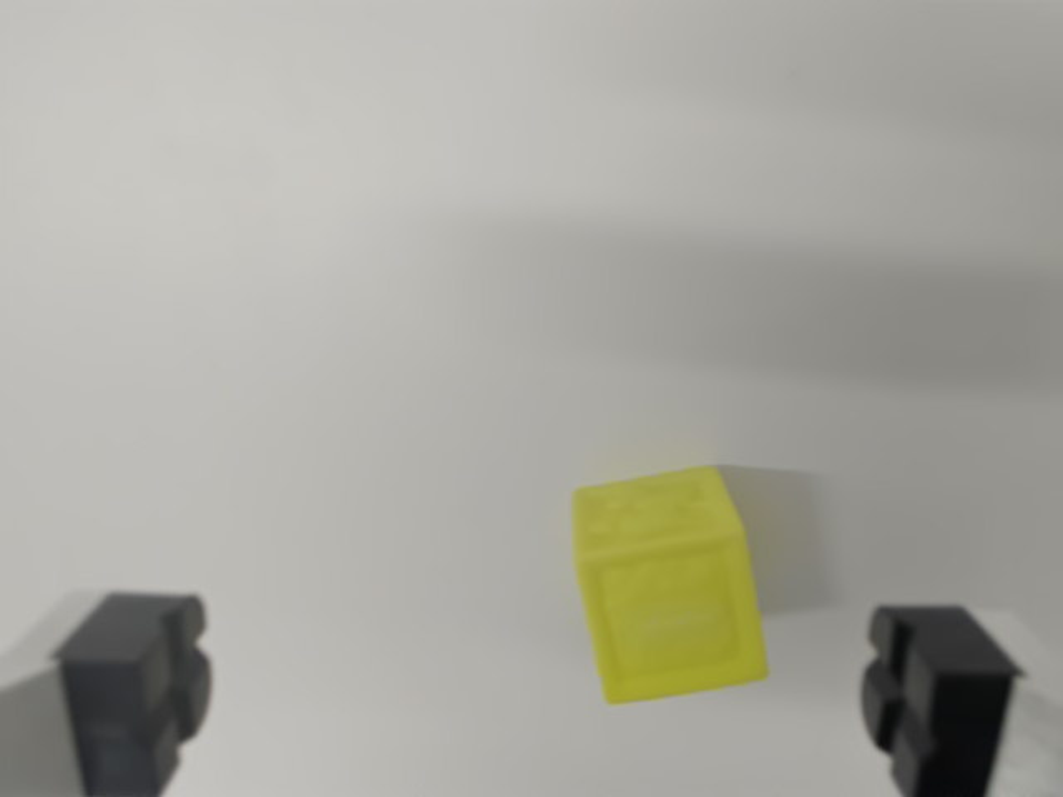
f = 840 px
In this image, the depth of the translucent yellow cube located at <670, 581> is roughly 26.4 centimetres.
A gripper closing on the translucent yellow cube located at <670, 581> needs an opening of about 5.5 centimetres.
